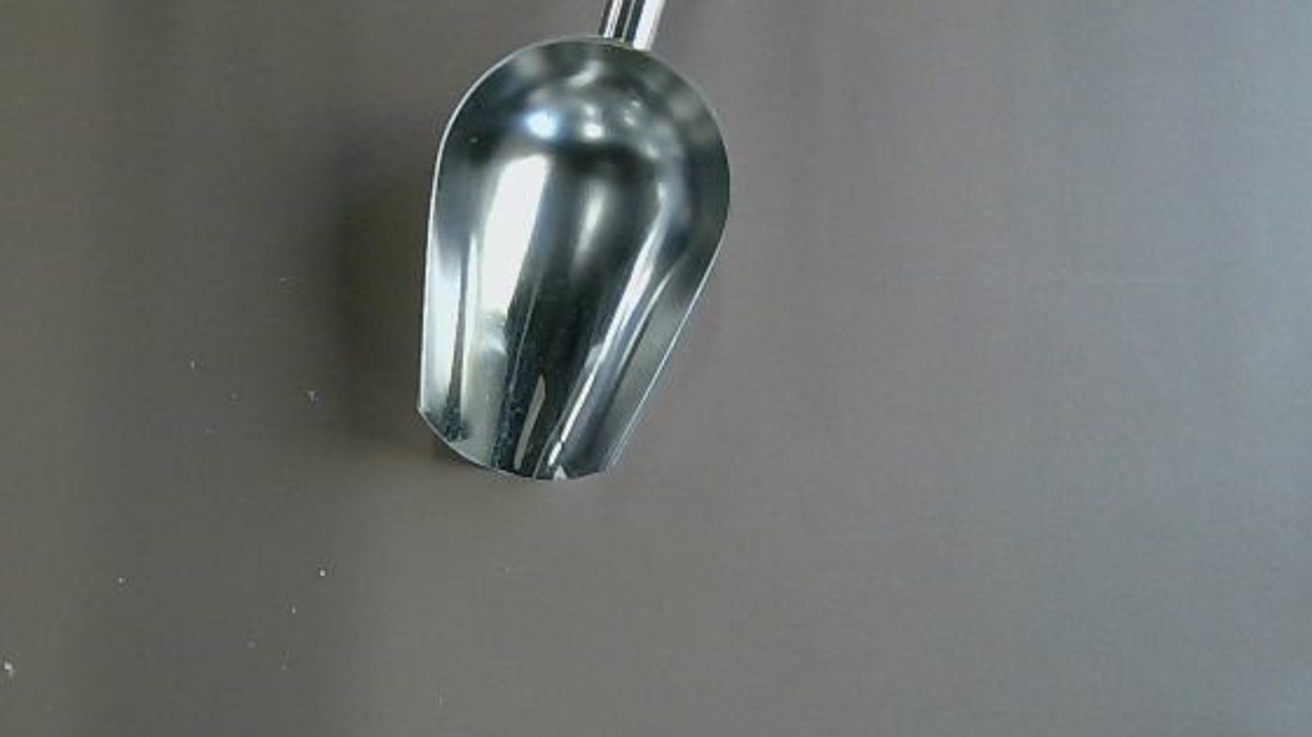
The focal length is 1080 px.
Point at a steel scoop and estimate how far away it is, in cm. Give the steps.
Pixel: (581, 190)
Endpoints: (441, 149), (729, 185)
Size in pixels = sqrt((729 - 441)**2 + (185 - 149)**2) = 290 px
True size ~ 9.4 cm
Depth = focal length * true size / size in pixels = 1080 * 9.4 / 290 = 35.0 cm
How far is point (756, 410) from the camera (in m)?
0.388
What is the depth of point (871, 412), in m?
0.389
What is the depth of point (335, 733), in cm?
37.9
